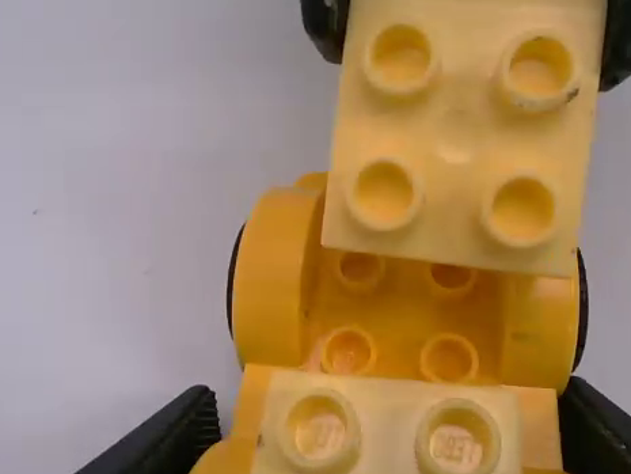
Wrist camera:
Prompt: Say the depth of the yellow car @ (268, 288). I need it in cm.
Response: 8.0

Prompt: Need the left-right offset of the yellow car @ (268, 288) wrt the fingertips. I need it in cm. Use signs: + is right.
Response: -1.8

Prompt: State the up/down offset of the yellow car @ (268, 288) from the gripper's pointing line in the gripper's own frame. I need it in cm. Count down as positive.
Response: -2.8

